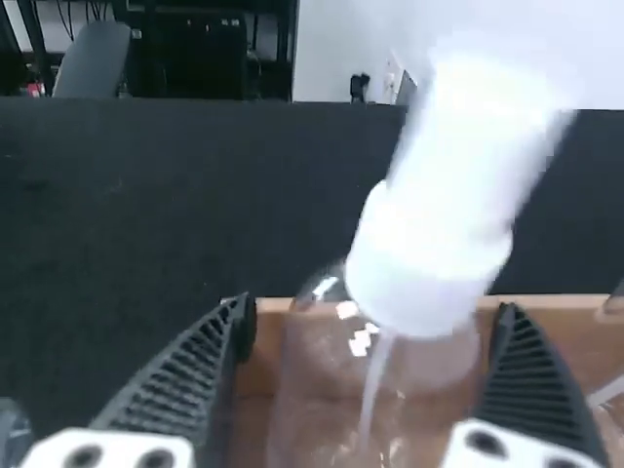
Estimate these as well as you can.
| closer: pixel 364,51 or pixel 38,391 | pixel 38,391 |
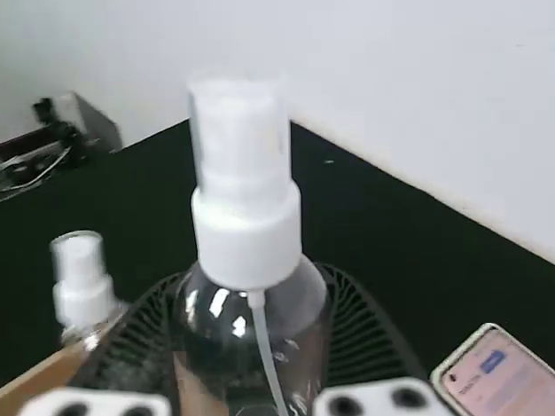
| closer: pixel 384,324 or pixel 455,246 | pixel 384,324 |
